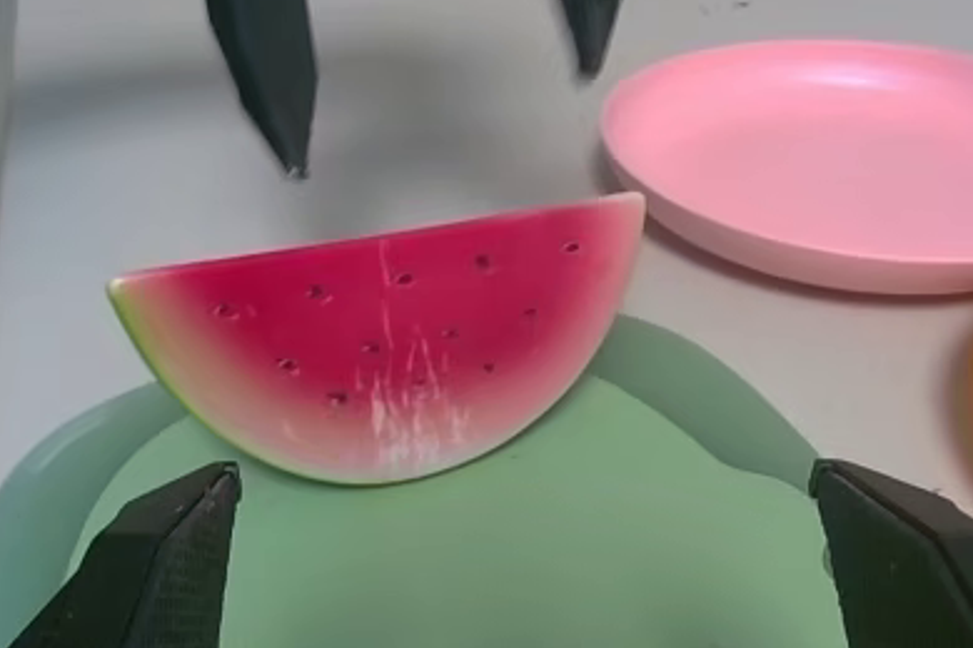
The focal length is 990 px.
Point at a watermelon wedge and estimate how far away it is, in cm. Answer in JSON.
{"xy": [377, 357], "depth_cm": 25.8}
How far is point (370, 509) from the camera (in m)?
0.257
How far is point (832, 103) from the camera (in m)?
0.424
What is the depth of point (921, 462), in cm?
26.6
